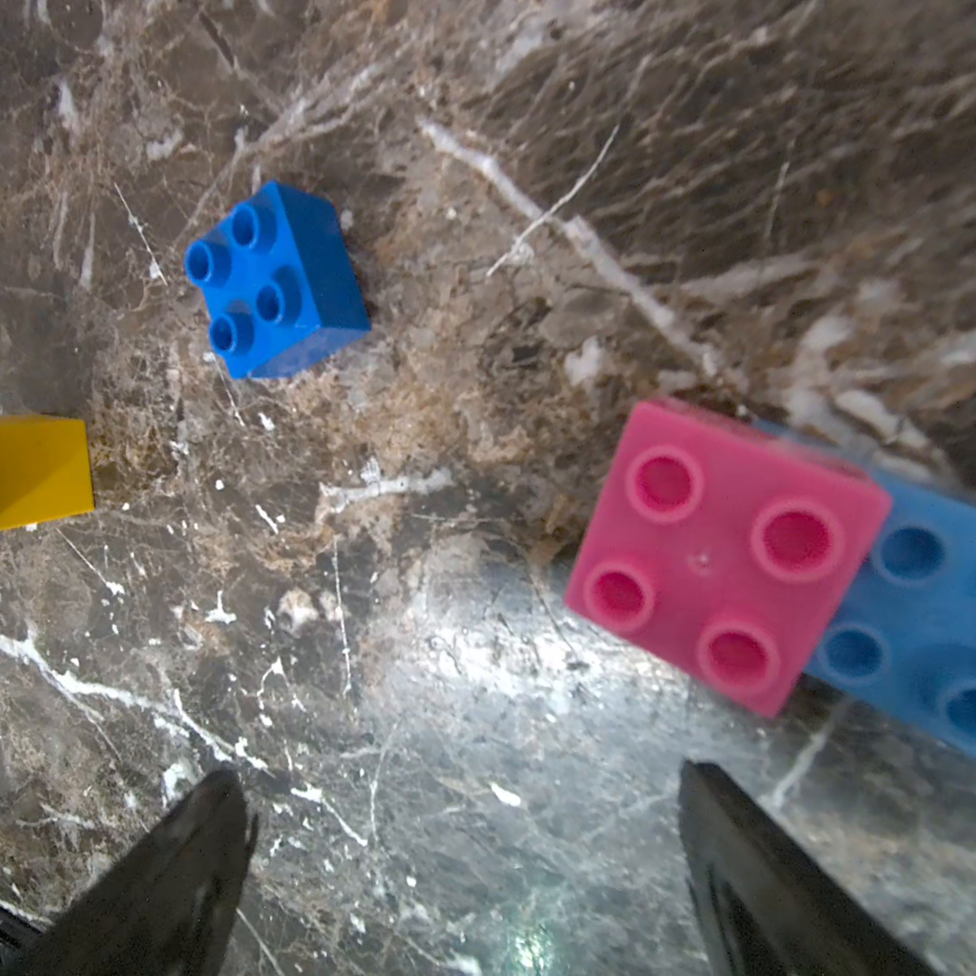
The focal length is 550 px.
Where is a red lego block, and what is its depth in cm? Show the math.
Location: (734, 526)
Endpoints: (659, 657), (773, 437)
Apparent span = √((773 - 659)² + (657 - 437)²) = 248 px
Actual span ≈ 3.2 cm
Depth = focal length · actual span / apparent span = 550 · 3.2 / 248 = 7.1 cm
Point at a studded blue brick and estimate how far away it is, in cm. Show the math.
Location: (272, 272)
Endpoints: (207, 304), (348, 255)
Apparent span = √((348 - 207)² + (304 - 255)²) = 149 px
Actual span ≈ 3.6 cm
Depth = focal length · actual span / apparent span = 550 · 3.6 / 149 = 13.3 cm
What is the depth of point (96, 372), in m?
0.190
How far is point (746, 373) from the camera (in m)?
0.102
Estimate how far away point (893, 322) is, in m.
0.091
